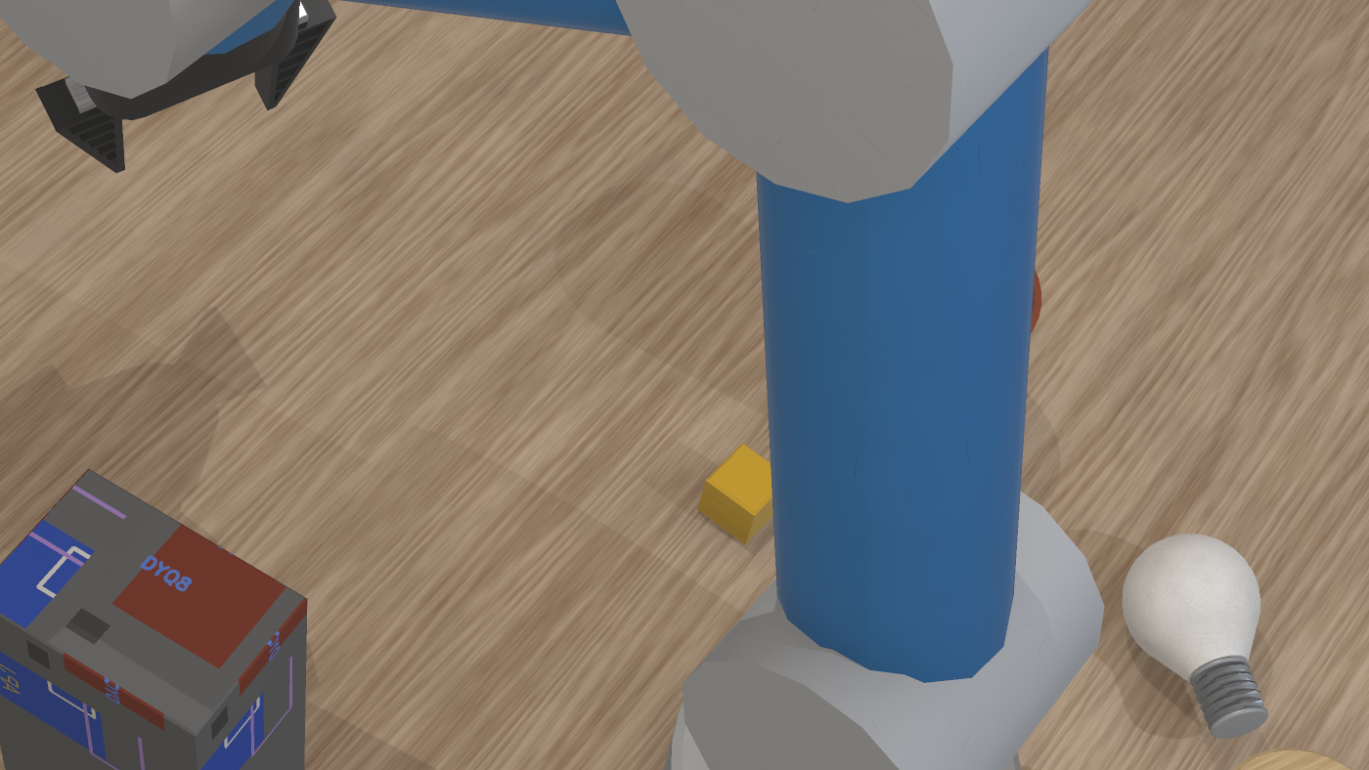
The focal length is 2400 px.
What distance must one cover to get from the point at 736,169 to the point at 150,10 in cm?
52.3

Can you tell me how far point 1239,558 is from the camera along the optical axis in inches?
40.03

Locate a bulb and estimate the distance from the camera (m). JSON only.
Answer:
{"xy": [1200, 624], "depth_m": 1.000}

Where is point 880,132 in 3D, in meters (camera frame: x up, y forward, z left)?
(0.065, 0.613, -0.050)

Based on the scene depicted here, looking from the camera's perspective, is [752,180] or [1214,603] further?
[752,180]

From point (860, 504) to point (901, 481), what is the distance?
1.8cm

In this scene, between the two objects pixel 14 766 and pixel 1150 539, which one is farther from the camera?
pixel 1150 539

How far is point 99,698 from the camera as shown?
798mm

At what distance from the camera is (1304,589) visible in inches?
42.34

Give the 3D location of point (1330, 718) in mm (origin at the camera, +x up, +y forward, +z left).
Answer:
(-145, 1038, -280)

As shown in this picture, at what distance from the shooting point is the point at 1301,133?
1.240 m

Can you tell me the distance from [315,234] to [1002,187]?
512mm

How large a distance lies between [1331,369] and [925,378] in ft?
1.629

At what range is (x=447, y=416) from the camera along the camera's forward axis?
41.97 inches

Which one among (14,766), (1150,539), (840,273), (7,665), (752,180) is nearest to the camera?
(840,273)

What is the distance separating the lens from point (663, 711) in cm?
99.6

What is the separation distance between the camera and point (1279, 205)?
1.208 metres

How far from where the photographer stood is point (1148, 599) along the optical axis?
100.9 cm
